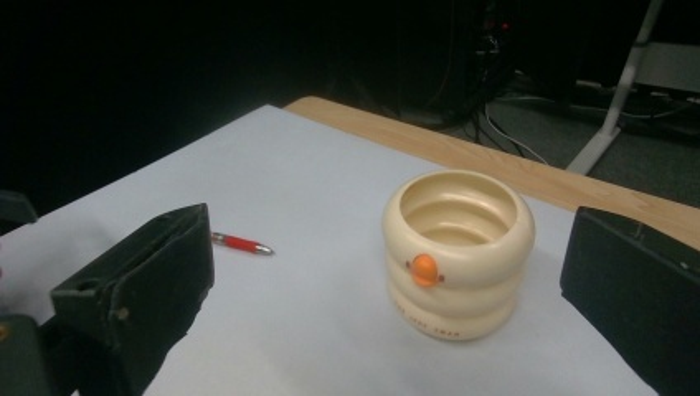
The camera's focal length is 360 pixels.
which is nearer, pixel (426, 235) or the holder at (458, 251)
The holder at (458, 251)
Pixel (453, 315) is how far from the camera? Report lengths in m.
0.246 metres
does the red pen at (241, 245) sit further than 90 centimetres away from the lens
No
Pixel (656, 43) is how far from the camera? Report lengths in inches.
48.8 inches
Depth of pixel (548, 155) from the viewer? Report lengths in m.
1.471 metres
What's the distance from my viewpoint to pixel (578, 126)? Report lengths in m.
1.613 metres
